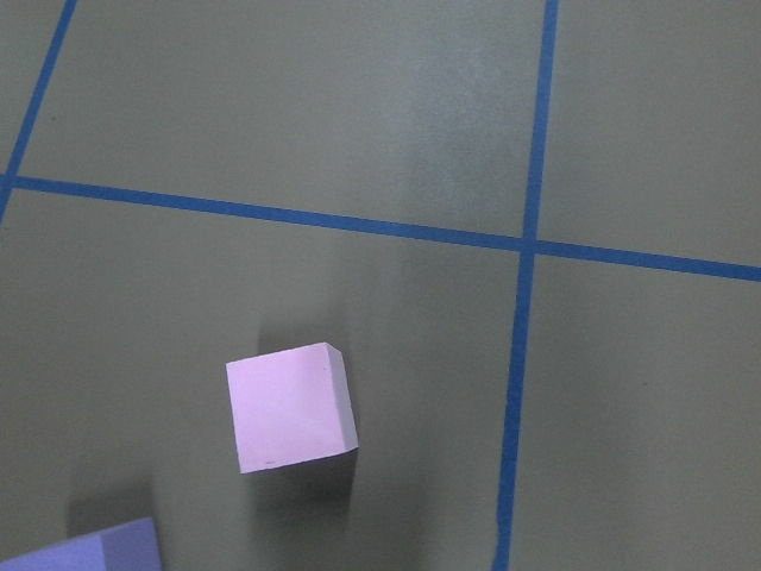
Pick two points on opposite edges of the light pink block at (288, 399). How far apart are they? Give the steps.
Real size ≈ 6.2 cm
Edge pixels: (279, 352), (301, 462)
Size in the image = sqrt((301 - 279)^2 + (462 - 352)^2) = 112 px
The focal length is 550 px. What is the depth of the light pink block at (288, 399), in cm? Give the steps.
Depth = focal length * real size / size in the image = 550 * 6.2 / 112 = 30.4 cm
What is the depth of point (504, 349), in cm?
36.8
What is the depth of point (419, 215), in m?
0.395
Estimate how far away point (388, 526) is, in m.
0.347
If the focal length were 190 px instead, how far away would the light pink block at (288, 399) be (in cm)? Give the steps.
Depth = focal length * real size / size in the image = 190 * 6.2 / 112 = 10.5 cm
